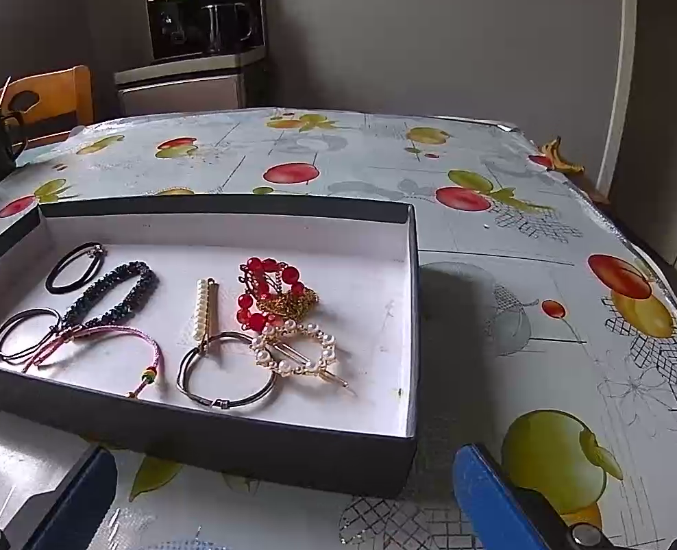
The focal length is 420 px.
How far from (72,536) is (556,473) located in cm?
17.7

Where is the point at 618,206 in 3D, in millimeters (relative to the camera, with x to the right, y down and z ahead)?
(1351, -373, 1687)

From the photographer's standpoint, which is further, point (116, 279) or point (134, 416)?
point (116, 279)

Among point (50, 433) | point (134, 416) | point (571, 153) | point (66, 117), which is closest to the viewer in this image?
point (134, 416)

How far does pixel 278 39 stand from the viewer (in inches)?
50.48

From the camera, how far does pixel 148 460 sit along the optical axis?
5.86 inches

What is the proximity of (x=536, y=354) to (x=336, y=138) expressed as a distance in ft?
1.27

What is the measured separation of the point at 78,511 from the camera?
70mm

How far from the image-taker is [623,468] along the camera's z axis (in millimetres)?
147

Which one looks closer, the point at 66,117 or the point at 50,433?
the point at 50,433

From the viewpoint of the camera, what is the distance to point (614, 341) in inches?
8.58

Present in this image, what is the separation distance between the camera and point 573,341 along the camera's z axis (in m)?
0.22

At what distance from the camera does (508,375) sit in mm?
196

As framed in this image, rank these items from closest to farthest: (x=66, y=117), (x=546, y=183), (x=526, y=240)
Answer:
(x=526, y=240), (x=546, y=183), (x=66, y=117)

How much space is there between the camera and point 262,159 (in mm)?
449

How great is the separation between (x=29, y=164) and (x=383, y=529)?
714 millimetres

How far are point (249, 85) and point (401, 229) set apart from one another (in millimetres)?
1078

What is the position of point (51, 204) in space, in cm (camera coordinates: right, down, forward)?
(-22.6, -6.5, 27.9)

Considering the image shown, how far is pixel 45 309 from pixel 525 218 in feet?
1.24

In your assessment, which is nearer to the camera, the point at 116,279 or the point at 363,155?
the point at 116,279

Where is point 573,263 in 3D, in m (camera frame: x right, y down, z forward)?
(0.180, -0.014, 0.288)

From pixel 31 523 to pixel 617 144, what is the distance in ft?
5.93

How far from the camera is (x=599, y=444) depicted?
159 mm
